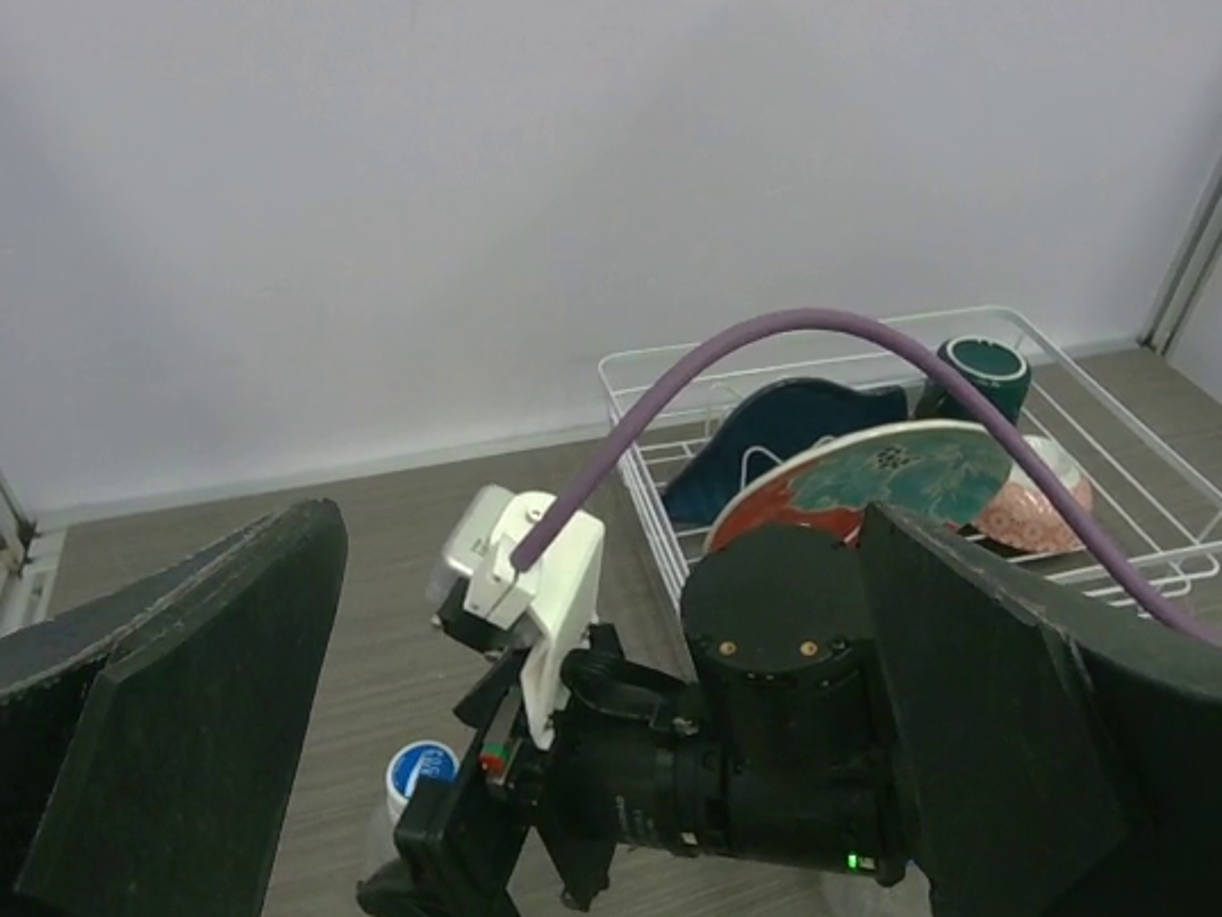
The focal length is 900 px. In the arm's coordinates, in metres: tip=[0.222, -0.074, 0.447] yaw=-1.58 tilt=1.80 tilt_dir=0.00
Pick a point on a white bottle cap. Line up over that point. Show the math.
White bottle cap: at (419, 758)
Going straight down, the gripper lands: below the image
Error right in the image ≈ -0.071 m
Error up in the image ≈ 0.093 m
Image right, in the arm's axes = (cos(yaw), sin(yaw)) = (cos(-1.58), sin(-1.58)) = (-0.009, -1.000)
Image up, in the arm's axes = (-sin(yaw), cos(yaw)) = (1.000, -0.009)
Move = error right * image right + error up * image up = -0.071 * (-0.009, -1.000) + 0.093 * (1.000, -0.009) = (0.094, 0.070) m
Target = tip + move = (0.222, -0.074) + (0.094, 0.070) = (0.316, -0.004) m
Distance to move = sqrt(0.094^2 + 0.070^2) = 0.117 m
Lined up to begin with (within 0.02 m)? 0.117 >= 0.02, so no
